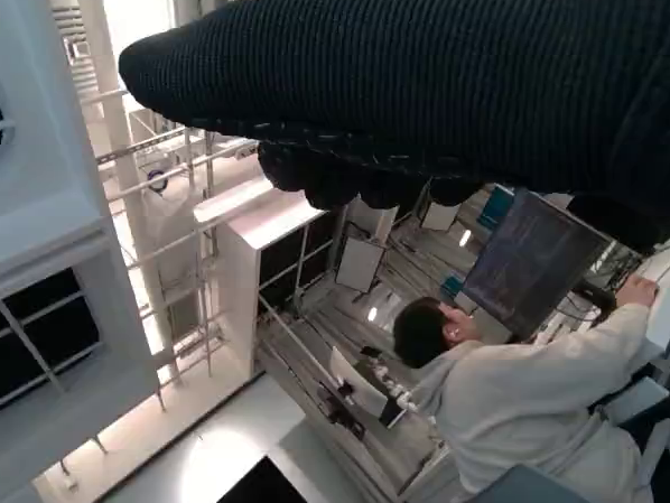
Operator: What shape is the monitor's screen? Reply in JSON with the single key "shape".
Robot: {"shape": "rectangular"}
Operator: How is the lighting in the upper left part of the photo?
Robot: Very bright, overexposed in places
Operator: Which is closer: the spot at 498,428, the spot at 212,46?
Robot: the spot at 212,46
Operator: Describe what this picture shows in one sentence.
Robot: A tilted view of an indoor workspace shows a dark-haired person in a light top near a monitor, with a black ribbed, fabric-covered gripper across the top of the frame.
